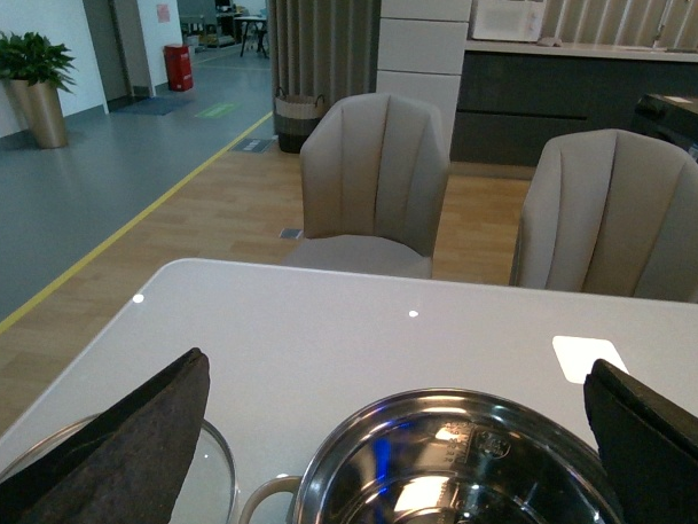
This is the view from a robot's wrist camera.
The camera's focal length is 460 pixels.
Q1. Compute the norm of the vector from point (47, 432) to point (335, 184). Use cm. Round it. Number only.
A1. 117

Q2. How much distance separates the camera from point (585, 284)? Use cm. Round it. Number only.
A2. 121

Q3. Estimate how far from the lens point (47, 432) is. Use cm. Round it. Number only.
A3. 51

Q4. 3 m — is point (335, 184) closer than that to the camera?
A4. yes

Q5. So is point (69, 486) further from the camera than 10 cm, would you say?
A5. no

